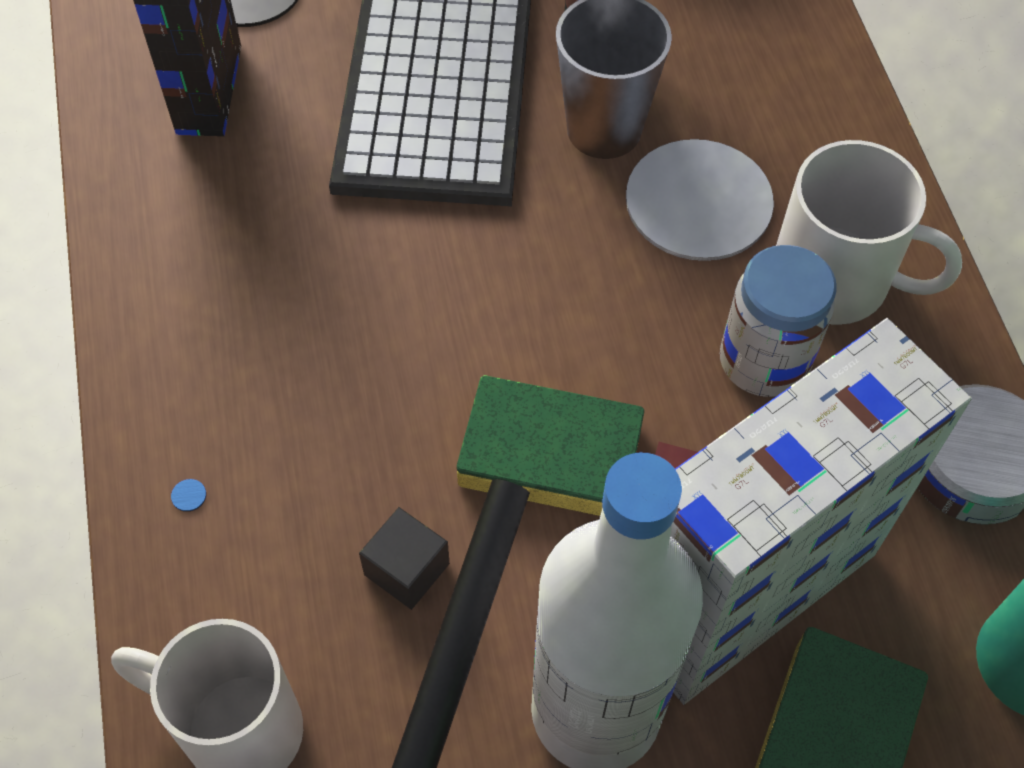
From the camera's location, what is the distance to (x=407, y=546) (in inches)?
31.68

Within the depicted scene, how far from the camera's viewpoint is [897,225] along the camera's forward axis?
0.912 metres

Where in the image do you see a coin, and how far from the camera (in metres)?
(188,495), 0.859 metres

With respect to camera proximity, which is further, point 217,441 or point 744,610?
point 217,441

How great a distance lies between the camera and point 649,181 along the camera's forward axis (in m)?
0.981

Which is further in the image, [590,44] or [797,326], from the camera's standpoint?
[590,44]

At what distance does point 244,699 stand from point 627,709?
24.7 centimetres

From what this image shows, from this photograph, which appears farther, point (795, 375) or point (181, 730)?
point (795, 375)

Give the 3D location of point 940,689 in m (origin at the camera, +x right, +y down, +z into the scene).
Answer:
(0.252, 0.180, 0.803)

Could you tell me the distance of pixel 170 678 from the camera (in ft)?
2.395

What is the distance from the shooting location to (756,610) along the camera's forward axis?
719 mm

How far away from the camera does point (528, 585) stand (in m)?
0.833

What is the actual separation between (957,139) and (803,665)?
62.41 inches

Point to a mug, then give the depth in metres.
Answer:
(863, 209), 0.935 metres

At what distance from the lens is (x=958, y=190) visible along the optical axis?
2.113 meters

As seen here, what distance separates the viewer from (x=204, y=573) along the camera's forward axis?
83.5 centimetres

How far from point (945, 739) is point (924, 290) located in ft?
0.962

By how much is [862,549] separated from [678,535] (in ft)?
0.628

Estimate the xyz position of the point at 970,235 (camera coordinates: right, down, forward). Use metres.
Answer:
(0.695, -0.225, 2.071)
